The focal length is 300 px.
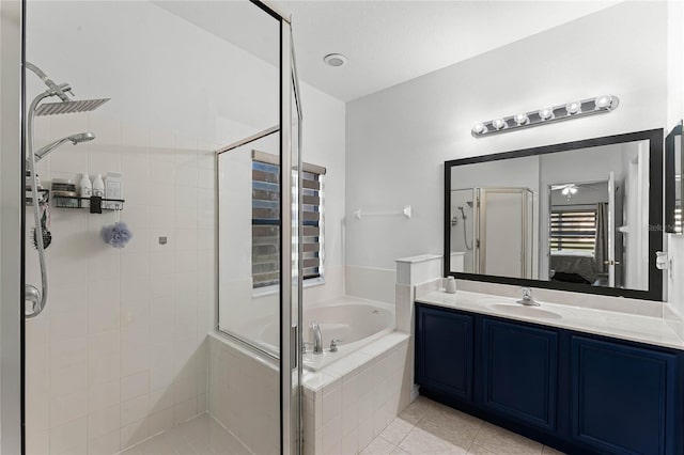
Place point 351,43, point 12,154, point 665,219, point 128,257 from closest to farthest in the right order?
1. point 12,154
2. point 128,257
3. point 665,219
4. point 351,43

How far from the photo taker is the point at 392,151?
3.04 m

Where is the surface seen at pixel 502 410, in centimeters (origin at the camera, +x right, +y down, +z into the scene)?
(102, 116, 190)

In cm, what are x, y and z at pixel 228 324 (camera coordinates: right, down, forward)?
(-54, 46, 143)

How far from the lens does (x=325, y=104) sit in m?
3.16

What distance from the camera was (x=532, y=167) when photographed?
2264mm

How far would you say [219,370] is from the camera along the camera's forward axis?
136 cm

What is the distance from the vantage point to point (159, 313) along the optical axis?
136 centimetres

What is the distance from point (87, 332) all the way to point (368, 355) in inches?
55.5

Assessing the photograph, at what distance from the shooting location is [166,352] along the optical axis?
1.36 metres

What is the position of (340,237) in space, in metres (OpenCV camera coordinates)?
(-0.02, 0.11, 3.34)

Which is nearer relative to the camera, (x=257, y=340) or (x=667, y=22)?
(x=257, y=340)

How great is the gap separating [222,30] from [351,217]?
6.88 ft

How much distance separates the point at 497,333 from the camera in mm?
1928

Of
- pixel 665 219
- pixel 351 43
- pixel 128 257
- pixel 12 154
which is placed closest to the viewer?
pixel 12 154

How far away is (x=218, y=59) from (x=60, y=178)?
3.73 feet

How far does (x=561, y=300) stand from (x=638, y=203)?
77cm

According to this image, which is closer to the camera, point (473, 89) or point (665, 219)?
point (665, 219)

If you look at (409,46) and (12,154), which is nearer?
(12,154)

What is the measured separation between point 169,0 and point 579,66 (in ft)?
8.49

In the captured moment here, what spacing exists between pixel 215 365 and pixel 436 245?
2.03 metres

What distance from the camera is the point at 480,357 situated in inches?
78.6

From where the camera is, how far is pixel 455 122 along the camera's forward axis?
2.63 m
